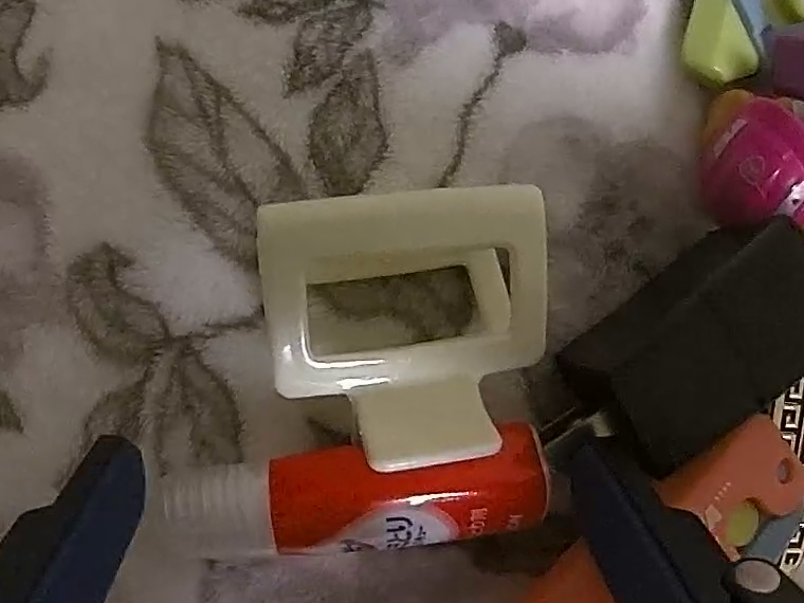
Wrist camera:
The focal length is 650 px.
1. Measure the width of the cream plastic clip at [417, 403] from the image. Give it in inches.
~1.9 inches
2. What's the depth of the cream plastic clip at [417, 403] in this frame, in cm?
~11.2 centimetres
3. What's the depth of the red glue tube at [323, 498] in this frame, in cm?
~11.0 centimetres
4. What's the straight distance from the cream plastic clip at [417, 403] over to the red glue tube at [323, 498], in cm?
~2.4 centimetres
